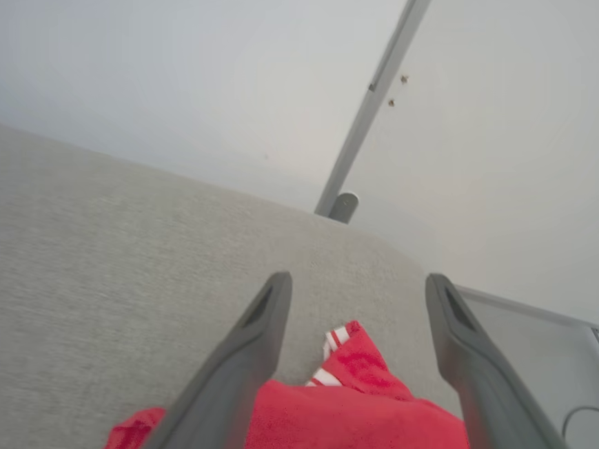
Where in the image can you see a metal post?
(375, 91)

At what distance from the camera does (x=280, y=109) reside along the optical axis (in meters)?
0.49

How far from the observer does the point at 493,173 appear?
1.978ft

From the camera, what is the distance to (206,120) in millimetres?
501

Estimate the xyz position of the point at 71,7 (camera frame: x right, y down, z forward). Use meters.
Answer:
(-0.257, -0.245, 0.409)

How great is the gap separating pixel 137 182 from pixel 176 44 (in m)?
0.19

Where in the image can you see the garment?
[353, 415]

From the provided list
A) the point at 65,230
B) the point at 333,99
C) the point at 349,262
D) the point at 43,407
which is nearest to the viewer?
the point at 43,407

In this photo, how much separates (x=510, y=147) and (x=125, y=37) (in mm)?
605

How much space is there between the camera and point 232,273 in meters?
0.32

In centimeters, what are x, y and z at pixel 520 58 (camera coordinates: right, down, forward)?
(32.9, -25.0, 45.7)

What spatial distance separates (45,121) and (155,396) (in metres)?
0.45

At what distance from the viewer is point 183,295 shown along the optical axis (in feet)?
0.93

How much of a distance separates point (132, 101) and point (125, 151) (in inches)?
3.24

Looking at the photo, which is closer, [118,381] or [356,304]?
[118,381]

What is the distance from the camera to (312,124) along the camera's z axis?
1.647 feet

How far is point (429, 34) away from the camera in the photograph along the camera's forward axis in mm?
445

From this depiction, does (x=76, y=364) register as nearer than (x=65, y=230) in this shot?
Yes

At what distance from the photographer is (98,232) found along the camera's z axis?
301 mm
